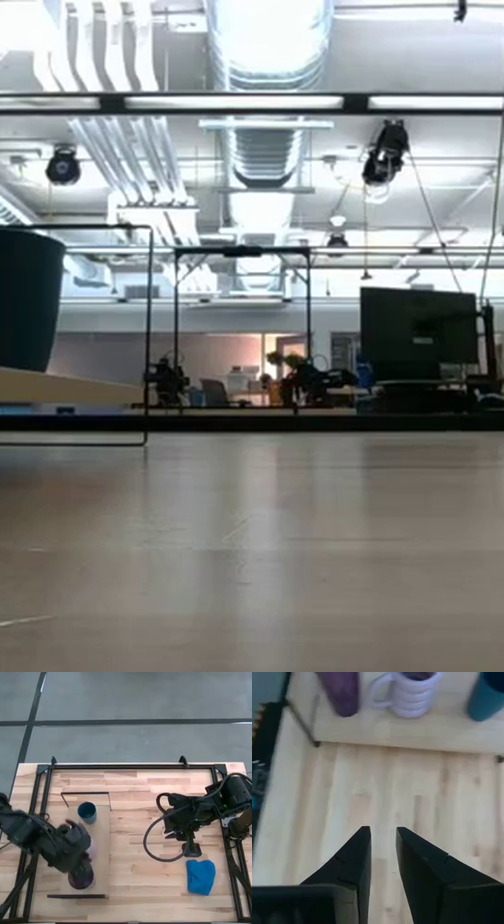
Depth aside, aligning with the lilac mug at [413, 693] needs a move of 7.2 cm right and 8.6 cm up.
